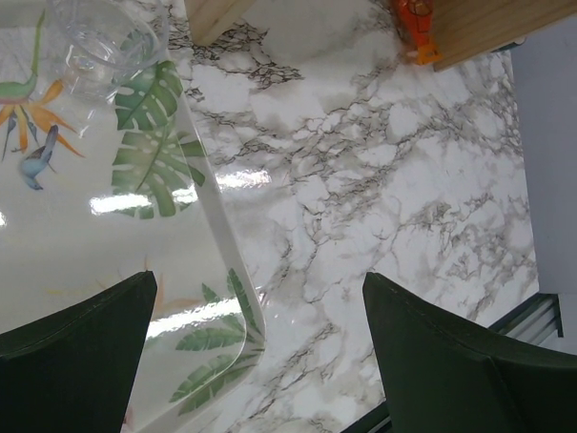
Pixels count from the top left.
In image terms, the vertical direction the leaf-printed tray located at 88,195 must move to reach the cup located at 98,43 is up.
The gripper lines up with the leaf-printed tray located at 88,195 by moving to the left.
From the jaws, the cup located at 98,43 is off to the left as seen in the photo.
